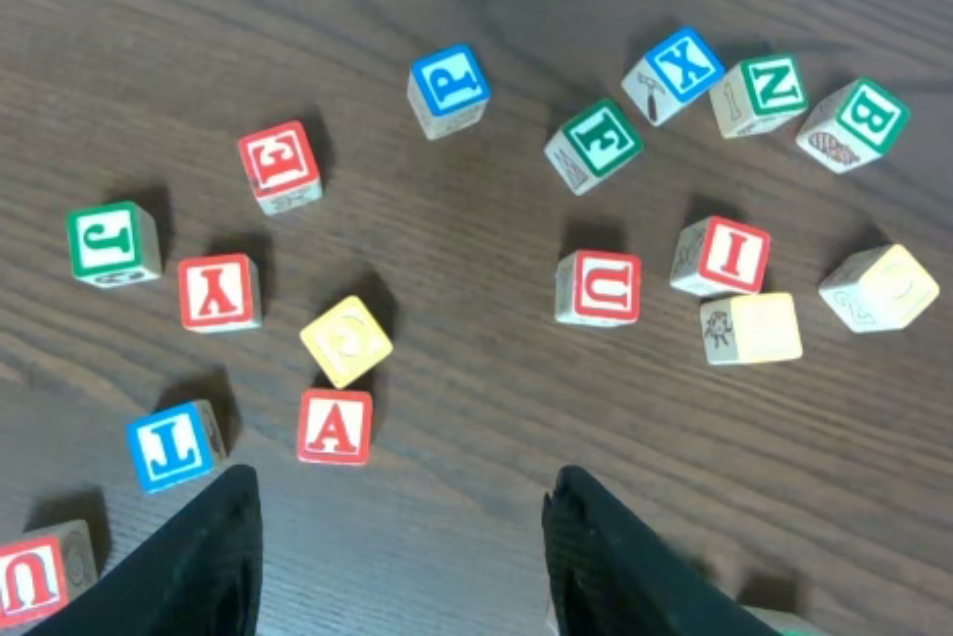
Prompt: Of the two sideways gaps around the blue-lettered cube at pixel (677, 72), is the gap to the left border the smaller one?
Response: No.

Prompt: Would the blue-lettered cube at pixel (677, 72) have to shift left in the image to move horizontally toward the yellow cube at pixel (347, 341)?
Response: Yes.

Prompt: If the gripper ignored the item closer to the image's bottom edge, which of the yellow cube at pixel (347, 341) or the blue-lettered cube at pixel (677, 72) would it pick?
Response: The blue-lettered cube.

